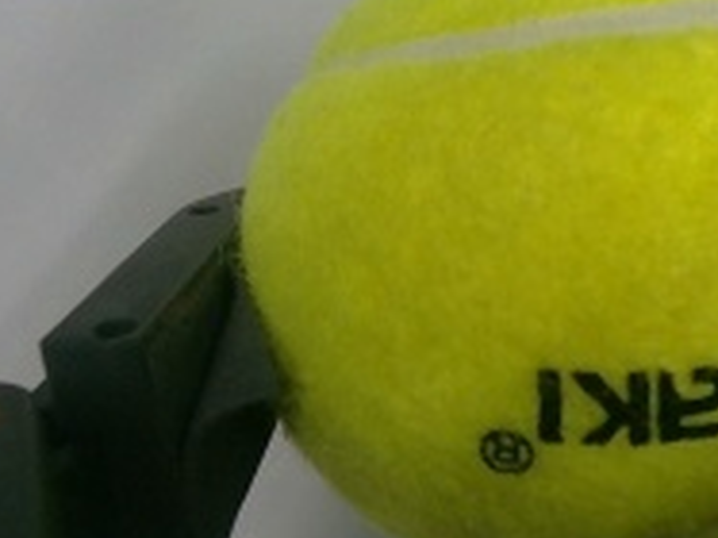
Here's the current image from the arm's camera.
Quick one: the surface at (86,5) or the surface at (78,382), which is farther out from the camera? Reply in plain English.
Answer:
Measured from the camera, the farther of the surface at (78,382) and the surface at (86,5) is the surface at (86,5).
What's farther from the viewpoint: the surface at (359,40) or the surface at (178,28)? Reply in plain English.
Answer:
Of the pair the surface at (359,40) and the surface at (178,28), the one farther out is the surface at (178,28).
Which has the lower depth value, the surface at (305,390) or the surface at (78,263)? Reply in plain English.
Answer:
Out of the surface at (305,390) and the surface at (78,263), closest to the camera is the surface at (305,390).
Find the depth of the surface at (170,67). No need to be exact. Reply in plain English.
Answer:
As far as I can tell, the surface at (170,67) is 15 centimetres from the camera.
